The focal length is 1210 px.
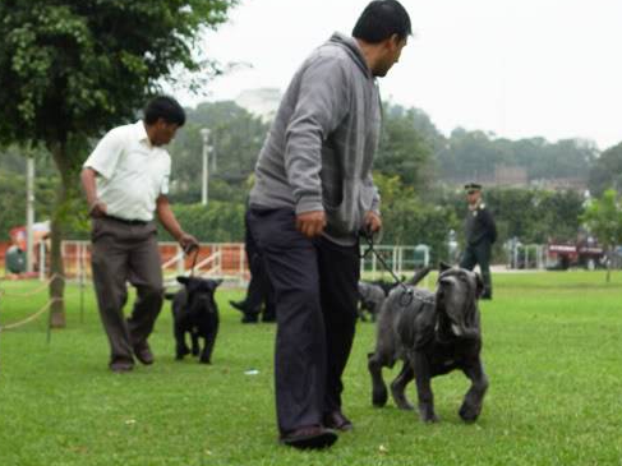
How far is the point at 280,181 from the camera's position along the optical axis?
6289 mm

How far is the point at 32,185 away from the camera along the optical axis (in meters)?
41.4

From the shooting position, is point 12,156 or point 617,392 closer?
point 617,392

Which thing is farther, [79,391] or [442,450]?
[79,391]

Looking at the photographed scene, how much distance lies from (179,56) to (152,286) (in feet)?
22.0

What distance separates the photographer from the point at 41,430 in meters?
6.65

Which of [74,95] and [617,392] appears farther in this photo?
[74,95]

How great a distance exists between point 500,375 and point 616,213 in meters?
30.1

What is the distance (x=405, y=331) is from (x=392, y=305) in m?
0.30

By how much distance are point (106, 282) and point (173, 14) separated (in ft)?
21.2

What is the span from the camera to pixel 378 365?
24.9 feet

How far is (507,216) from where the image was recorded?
59301 mm

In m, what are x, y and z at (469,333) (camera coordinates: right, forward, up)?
(0.85, 6.51, -0.54)

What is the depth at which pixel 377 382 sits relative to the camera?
7619mm

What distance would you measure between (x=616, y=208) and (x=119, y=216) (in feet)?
101

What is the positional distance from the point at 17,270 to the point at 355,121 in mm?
34692

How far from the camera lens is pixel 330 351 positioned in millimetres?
6598

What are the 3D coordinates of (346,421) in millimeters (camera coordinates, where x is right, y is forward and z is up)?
(195, 6599, -1029)

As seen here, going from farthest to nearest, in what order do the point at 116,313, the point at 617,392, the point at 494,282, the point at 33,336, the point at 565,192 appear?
the point at 565,192
the point at 494,282
the point at 33,336
the point at 116,313
the point at 617,392

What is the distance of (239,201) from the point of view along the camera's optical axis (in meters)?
68.5

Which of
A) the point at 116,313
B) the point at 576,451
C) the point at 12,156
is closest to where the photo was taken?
the point at 576,451

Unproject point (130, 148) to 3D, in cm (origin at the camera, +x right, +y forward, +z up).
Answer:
(-152, 1022, 71)

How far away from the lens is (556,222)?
5965 cm
